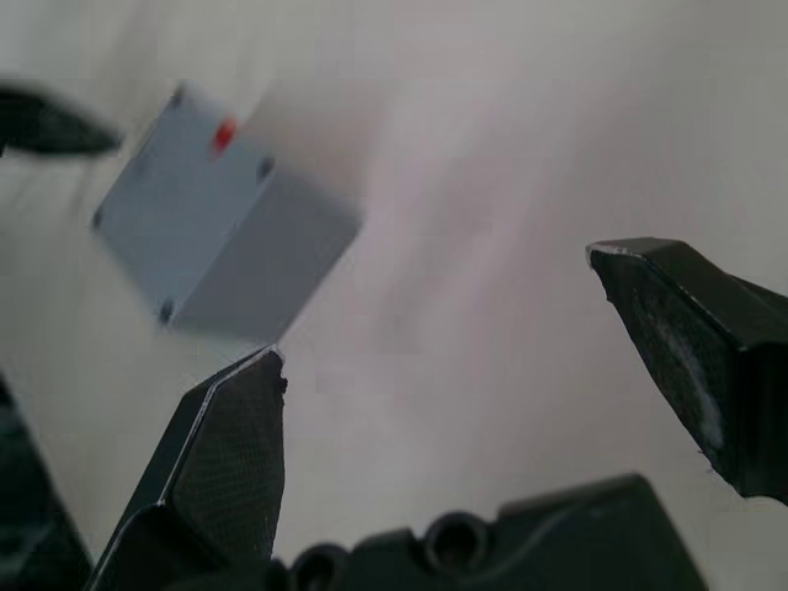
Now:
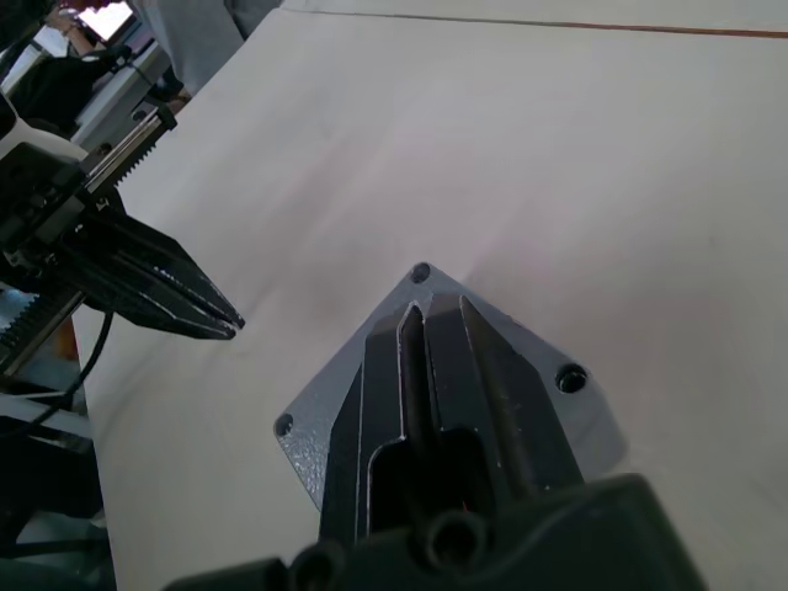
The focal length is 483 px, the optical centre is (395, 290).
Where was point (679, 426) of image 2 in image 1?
[417, 142]
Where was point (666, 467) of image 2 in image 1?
[402, 172]
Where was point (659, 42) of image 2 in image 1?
out of view
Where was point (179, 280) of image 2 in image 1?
moved
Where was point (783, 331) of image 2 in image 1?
[507, 59]
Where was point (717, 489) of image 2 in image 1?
[432, 182]
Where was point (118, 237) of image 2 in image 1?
out of view
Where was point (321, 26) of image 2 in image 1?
out of view
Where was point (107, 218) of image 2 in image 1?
out of view
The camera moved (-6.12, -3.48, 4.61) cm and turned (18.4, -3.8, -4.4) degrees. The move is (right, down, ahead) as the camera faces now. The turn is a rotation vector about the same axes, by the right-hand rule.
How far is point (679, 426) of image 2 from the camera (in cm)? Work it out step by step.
Same point in image 1: (417, 142)
Lens distortion: small
Corrected for the turn = (417, 142) rotated by (-18.4, 3.8, 4.4) degrees = (453, 304)
Disparity in x = 453 - 679 = -226 px
Pixels from centre = 453 - 395 = 58 px
Depth = (focal length · move right - pixels from centre · move ahead) / disparity = (483 · (-6.12) - 58 · 4.61) / (-226) = (-2955.96 - 267.38) / (-226) = -3223.34 / (-226) = 14.3 cm
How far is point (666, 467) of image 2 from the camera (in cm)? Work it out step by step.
Same point in image 1: (402, 172)
Lens distortion: small
Corrected for the turn = (402, 172) rotated by (-18.4, 3.8, 4.4) degrees = (437, 331)
Disparity in x = 437 - 666 = -229 px
Pixels from centre = 437 - 395 = 42 px
Depth = (focal length · move right - pixels from centre · move ahead) / disparity = (483 · (-6.12) - 42 · 4.61) / (-229) = (-2955.96 - 193.62) / (-229) = -3149.58 / (-229) = 13.8 cm
